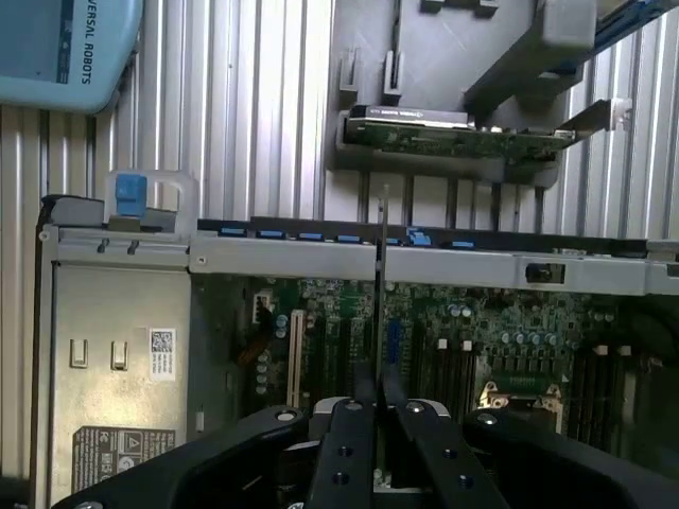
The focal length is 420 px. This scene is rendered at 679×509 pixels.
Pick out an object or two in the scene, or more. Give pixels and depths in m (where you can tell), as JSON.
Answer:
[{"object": "ram", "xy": [380, 287]}, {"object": "motherboard", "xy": [479, 338], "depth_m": 0.358}]

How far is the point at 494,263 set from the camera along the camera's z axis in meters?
0.20

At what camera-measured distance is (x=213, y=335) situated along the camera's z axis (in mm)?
254

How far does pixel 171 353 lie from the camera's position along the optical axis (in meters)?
0.20

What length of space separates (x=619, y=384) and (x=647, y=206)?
0.538 feet

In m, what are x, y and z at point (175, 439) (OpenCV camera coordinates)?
(-0.082, 0.090, 0.208)

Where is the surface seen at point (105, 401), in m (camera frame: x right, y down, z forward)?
(-0.115, 0.070, 0.205)

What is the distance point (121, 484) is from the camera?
7.5 cm

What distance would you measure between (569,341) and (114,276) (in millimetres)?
354

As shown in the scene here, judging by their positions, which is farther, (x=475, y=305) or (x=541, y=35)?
(x=475, y=305)

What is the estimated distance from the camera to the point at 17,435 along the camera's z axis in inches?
14.25

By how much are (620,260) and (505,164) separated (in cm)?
17.6

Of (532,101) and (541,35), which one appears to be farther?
(532,101)

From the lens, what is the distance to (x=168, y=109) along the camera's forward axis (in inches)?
14.15

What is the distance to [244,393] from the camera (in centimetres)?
35.4

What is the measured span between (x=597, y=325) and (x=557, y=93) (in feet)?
0.67

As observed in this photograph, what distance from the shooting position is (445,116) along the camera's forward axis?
289 millimetres

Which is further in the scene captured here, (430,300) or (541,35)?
(430,300)
